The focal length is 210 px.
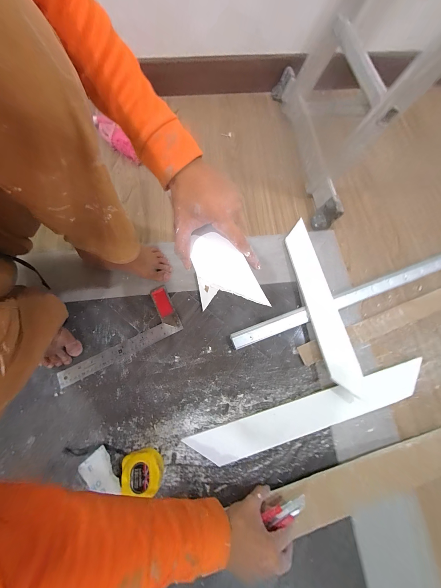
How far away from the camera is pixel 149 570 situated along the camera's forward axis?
264 millimetres

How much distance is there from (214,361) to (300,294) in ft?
0.949

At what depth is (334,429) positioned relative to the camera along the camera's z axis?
18.61 inches

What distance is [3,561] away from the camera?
0.196 meters

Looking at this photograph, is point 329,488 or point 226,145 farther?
point 226,145

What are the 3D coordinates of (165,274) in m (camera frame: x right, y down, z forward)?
(-0.149, -0.054, 0.559)

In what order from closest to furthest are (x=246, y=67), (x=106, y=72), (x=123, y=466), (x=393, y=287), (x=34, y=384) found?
1. (x=106, y=72)
2. (x=123, y=466)
3. (x=34, y=384)
4. (x=393, y=287)
5. (x=246, y=67)

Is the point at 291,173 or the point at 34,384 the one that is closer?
the point at 34,384

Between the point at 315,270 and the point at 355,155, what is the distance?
1.603 ft

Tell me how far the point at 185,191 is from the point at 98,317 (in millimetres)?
424

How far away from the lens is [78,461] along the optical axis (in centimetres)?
43.2

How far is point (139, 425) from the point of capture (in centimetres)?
46.1

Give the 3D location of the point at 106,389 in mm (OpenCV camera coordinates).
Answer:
(-265, 222, 479)

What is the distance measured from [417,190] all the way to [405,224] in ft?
0.542

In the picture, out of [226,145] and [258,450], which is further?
[226,145]

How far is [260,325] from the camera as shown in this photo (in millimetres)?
520

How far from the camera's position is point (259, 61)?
77.6cm

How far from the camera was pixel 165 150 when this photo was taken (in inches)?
10.06

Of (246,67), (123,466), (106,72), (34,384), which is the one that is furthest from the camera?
(246,67)

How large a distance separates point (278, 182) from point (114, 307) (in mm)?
664

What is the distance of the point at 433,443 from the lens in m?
0.458

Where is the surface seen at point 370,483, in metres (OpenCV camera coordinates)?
(0.319, 0.404, 0.437)

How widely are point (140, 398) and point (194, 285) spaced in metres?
0.303
